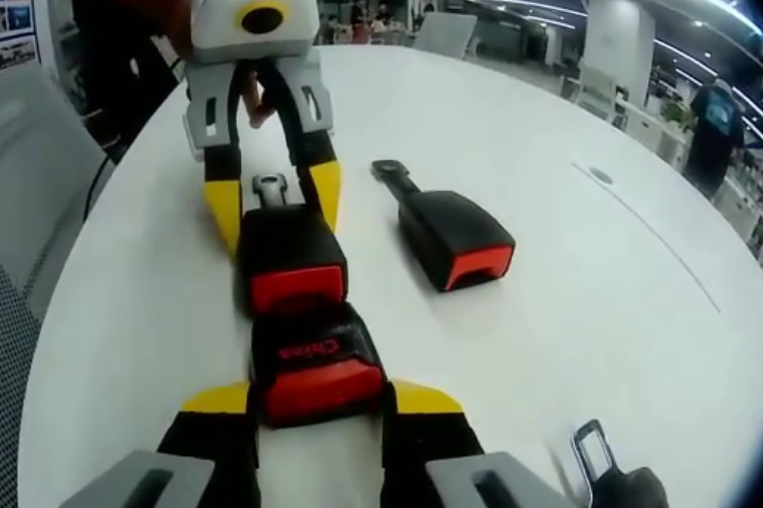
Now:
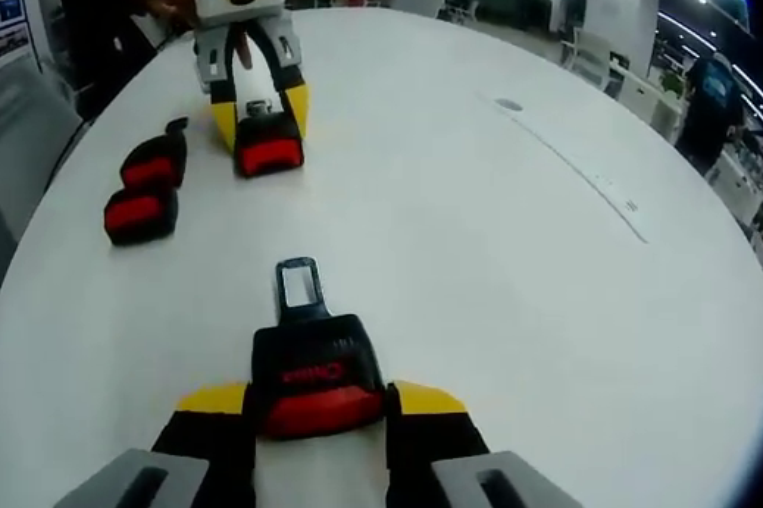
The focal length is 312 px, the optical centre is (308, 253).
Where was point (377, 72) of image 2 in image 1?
[471, 133]
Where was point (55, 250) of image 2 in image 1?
[125, 400]
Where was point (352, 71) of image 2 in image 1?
[446, 128]
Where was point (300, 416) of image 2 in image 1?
moved
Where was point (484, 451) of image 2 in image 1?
on the gripper
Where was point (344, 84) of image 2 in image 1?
[452, 147]
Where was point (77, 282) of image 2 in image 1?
hidden
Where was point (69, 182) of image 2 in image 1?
[110, 257]
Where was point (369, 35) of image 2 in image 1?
[425, 81]
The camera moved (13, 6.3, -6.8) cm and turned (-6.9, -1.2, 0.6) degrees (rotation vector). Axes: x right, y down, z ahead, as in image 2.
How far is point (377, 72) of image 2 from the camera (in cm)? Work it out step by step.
In image 1: (471, 133)
Lens distortion: too large to triangulate
Estimated depth ≈ 41.3 cm
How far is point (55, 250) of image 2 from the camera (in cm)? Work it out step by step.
In image 1: (125, 400)
Lens distortion: too large to triangulate
Estimated depth ≈ 20.3 cm
